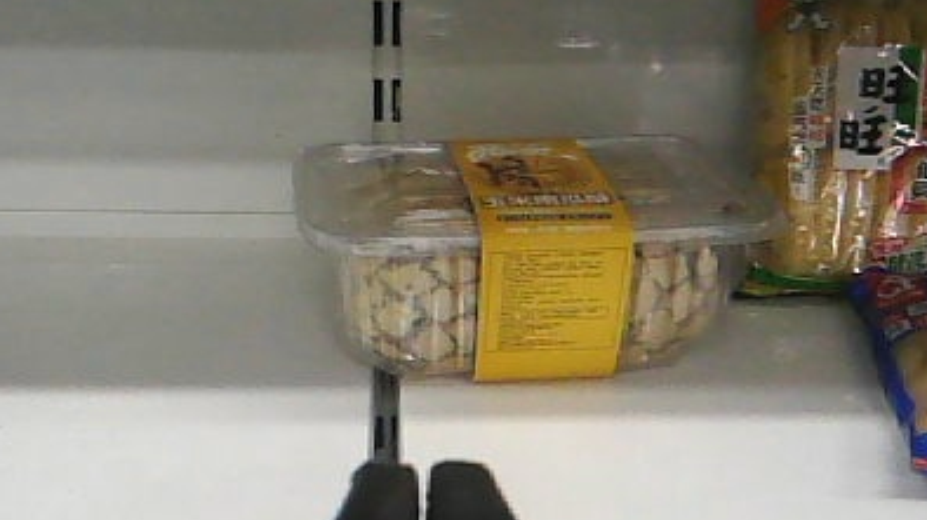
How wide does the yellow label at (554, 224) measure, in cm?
7.3
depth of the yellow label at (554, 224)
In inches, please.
21.5
